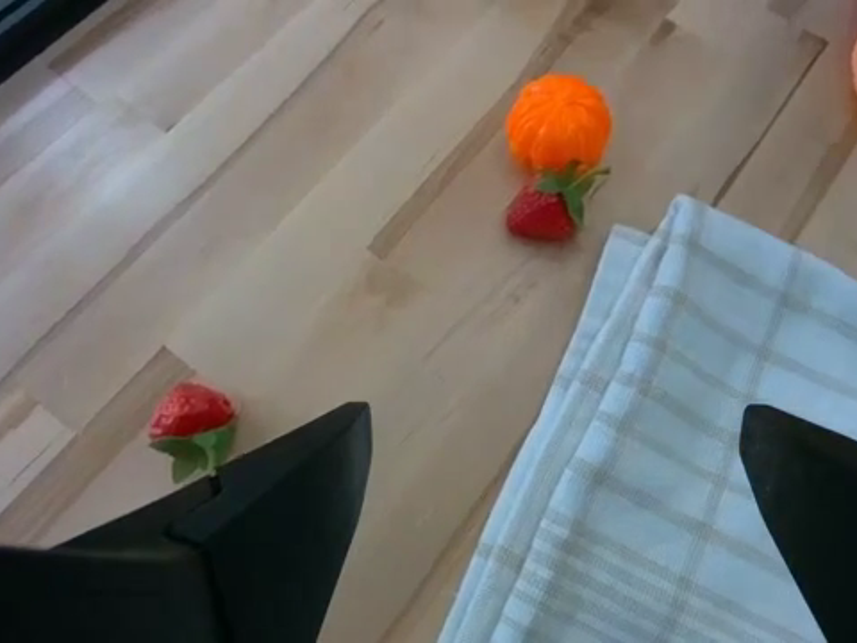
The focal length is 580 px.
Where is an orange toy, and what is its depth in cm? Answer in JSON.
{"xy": [559, 124], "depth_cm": 27.8}
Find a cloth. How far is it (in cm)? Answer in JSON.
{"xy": [627, 554], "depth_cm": 22.5}
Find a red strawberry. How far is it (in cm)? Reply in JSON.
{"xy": [193, 417], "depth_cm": 24.0}
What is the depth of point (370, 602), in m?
0.242
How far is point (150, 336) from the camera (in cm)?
27.7
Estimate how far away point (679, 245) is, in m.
0.251
